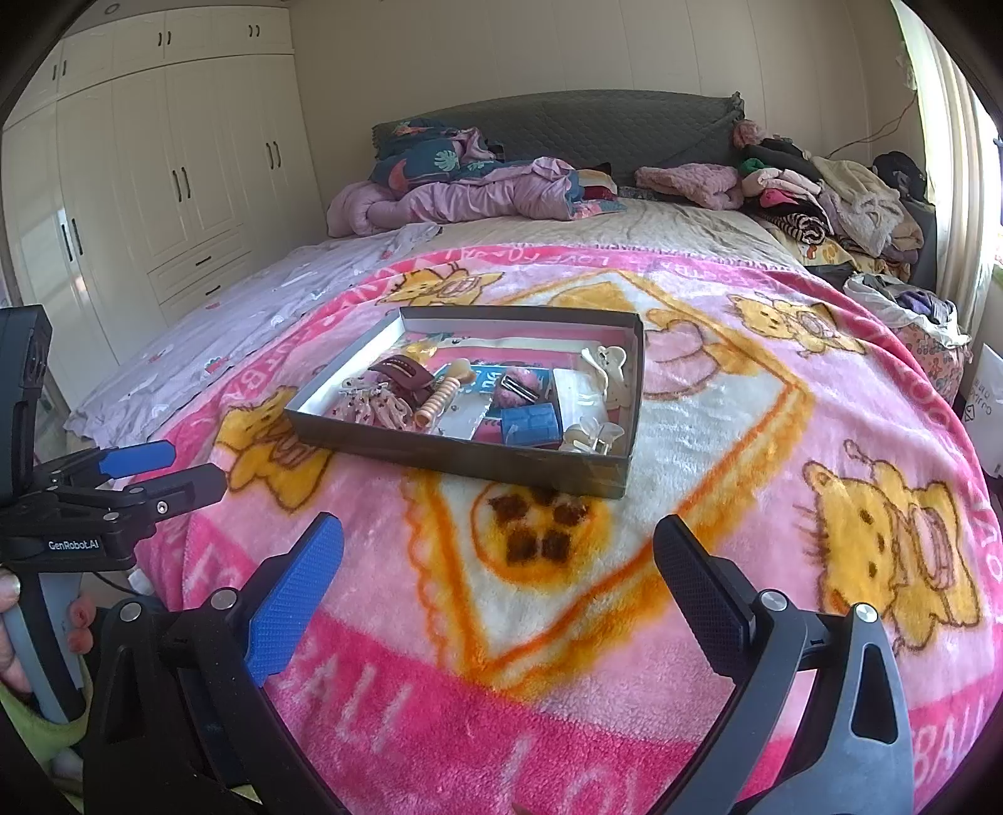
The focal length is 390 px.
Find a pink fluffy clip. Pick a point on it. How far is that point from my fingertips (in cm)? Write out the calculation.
Where the fingertips would meet: at (501, 518), depth ≈ 12.9 cm
Pink fluffy clip: at (517, 389), depth ≈ 32.3 cm
Ahead = object depth - fingertip depth = 32.3 - 12.9 = 19.4 cm
Right of the fingertips ≈ 1.5 cm
Down from the fingertips ≈ -5.6 cm
Total distance = √(ahead² + right² + down²) = √(19.4² + 1.5² + (-5.6)²) = 20.2 cm
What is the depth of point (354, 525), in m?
0.258
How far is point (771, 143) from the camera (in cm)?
113.5
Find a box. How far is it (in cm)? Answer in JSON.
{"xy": [576, 474], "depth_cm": 24.6}
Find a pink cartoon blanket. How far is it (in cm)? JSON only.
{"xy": [454, 678], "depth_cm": 17.2}
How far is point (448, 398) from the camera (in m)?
0.344
